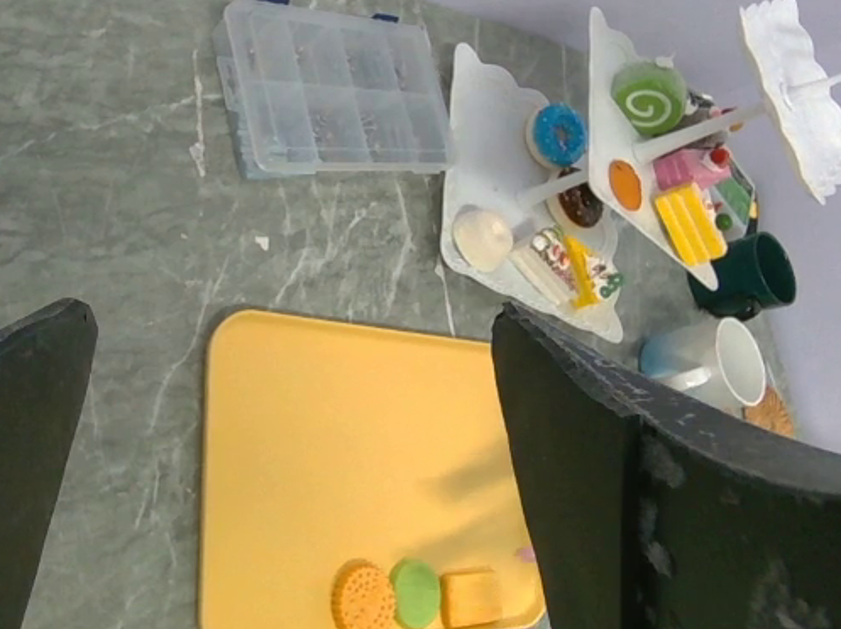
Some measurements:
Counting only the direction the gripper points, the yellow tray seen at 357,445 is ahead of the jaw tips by 0.134 metres.
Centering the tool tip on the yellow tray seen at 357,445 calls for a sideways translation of 0.034 metres right.
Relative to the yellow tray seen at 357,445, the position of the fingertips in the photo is higher.
